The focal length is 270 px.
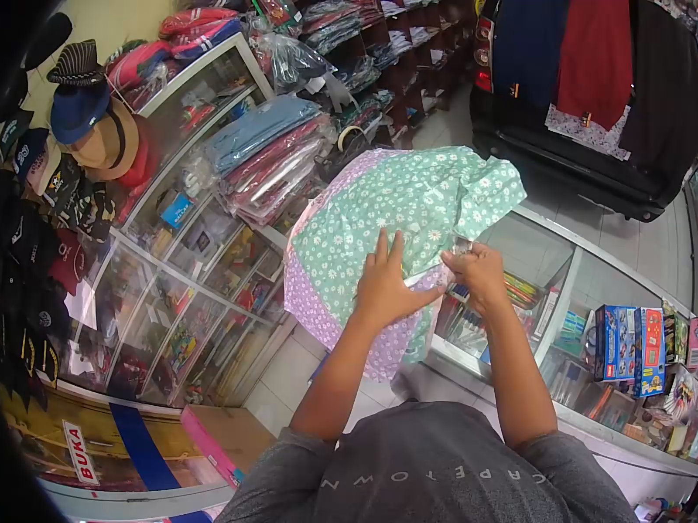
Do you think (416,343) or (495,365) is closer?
(495,365)

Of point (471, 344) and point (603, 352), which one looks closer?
point (603, 352)

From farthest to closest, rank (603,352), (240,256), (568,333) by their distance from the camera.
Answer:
(240,256), (568,333), (603,352)

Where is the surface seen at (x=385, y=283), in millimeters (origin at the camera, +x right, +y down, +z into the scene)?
(58, 35, 423)

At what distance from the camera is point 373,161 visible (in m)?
0.616

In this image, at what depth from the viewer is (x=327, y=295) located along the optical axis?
546 millimetres

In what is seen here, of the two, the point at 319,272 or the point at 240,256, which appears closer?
the point at 319,272

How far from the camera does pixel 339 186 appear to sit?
2.008ft

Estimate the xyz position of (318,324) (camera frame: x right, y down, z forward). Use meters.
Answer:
(-0.066, 0.134, 0.565)

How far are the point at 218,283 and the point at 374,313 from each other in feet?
3.690

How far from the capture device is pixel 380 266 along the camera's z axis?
1.467 feet

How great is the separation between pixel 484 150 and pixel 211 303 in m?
1.808

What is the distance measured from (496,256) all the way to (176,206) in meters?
1.042

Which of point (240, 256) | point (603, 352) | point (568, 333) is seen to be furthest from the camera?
point (240, 256)

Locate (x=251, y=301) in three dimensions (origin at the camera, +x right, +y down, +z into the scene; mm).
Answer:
(-558, 224, 1437)

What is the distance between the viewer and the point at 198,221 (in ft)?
3.847

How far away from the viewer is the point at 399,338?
1.489ft

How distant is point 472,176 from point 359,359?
38.1 cm

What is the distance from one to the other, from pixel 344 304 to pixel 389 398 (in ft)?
3.433

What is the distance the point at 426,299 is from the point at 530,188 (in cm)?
151.1

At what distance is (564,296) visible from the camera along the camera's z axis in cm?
39.7

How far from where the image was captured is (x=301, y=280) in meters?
0.595

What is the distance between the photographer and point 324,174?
0.661 m
